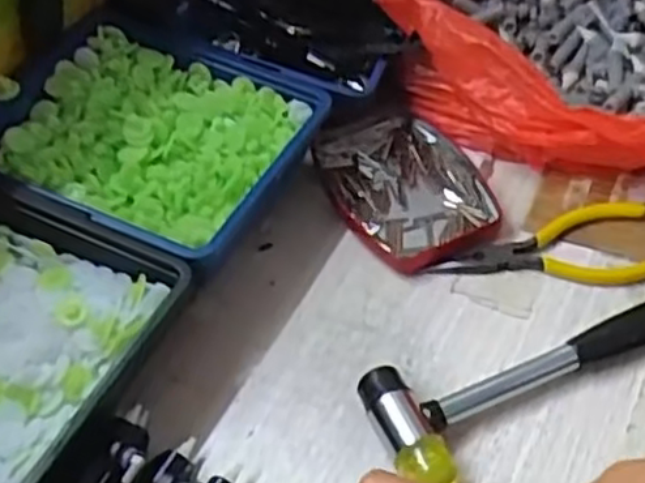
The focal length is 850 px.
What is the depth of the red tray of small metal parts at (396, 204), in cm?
50.6
